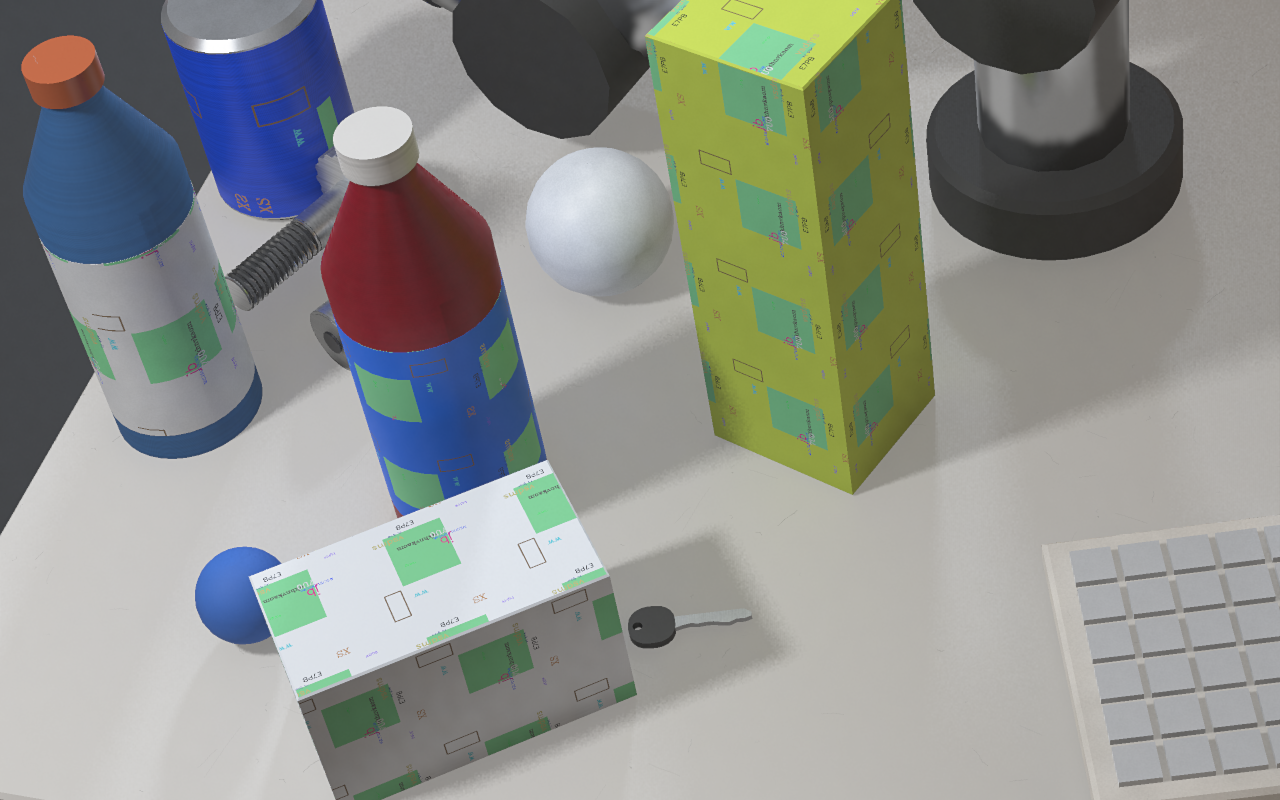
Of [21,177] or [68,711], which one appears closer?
[68,711]

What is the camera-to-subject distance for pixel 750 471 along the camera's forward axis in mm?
1094

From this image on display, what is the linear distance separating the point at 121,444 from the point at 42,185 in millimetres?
152

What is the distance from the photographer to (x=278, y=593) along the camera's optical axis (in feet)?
3.23

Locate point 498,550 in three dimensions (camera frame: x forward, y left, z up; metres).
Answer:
(0.983, 0.054, -0.057)

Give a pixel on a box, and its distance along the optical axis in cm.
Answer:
(799,224), 97.5 cm

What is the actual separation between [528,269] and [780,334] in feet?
0.67

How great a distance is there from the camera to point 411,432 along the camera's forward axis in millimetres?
1031

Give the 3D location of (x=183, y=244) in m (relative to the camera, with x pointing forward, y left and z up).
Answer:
(1.077, 0.190, 0.065)

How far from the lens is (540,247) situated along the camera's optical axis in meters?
1.15

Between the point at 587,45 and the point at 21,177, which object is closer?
the point at 587,45

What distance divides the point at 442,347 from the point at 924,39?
0.39 m

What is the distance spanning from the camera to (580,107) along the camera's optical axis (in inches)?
47.36

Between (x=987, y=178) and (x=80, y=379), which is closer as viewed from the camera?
(x=987, y=178)

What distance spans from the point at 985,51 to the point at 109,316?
1.260 feet

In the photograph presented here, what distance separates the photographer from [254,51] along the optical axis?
1.17m

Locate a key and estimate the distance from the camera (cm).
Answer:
[667, 624], 103.8 cm

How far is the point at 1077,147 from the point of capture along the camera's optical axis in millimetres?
1135

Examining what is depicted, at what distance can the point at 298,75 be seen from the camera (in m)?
1.19
